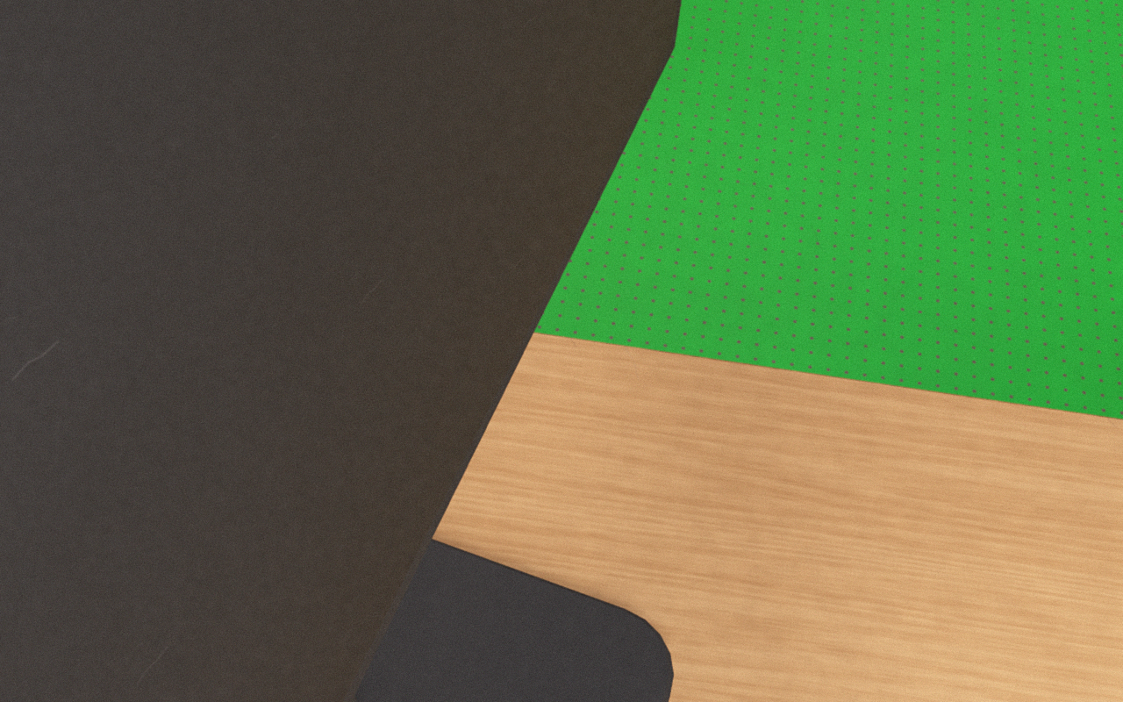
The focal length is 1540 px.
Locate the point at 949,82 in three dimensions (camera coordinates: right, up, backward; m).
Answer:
(0.450, 0.311, -1.786)

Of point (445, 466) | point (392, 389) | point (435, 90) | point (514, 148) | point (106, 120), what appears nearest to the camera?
point (106, 120)

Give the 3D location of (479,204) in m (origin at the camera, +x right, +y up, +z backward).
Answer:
(-0.021, 0.038, -0.398)

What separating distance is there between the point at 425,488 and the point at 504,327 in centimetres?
6.0

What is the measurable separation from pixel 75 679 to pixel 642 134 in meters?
1.500

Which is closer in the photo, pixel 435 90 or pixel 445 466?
pixel 435 90

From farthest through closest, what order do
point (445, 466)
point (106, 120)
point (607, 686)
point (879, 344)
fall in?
point (879, 344)
point (607, 686)
point (445, 466)
point (106, 120)

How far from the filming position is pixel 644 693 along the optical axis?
0.534m

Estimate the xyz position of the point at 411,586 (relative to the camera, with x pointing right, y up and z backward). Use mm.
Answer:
(-54, -85, -554)

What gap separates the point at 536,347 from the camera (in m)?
0.633

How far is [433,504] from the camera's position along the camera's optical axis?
1.502 feet

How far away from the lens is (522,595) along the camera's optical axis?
1.817 ft

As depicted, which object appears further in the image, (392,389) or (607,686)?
(607,686)

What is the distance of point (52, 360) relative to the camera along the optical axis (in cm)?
20.9

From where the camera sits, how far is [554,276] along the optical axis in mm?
526

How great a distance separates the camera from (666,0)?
0.557m

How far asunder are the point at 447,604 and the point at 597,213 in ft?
3.663

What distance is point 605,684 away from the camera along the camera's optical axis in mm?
535

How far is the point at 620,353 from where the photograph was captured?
2.077ft

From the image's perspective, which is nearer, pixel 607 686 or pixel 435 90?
pixel 435 90

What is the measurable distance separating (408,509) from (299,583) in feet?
0.261

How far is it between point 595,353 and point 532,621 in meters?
0.130

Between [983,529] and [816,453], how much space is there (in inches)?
2.73
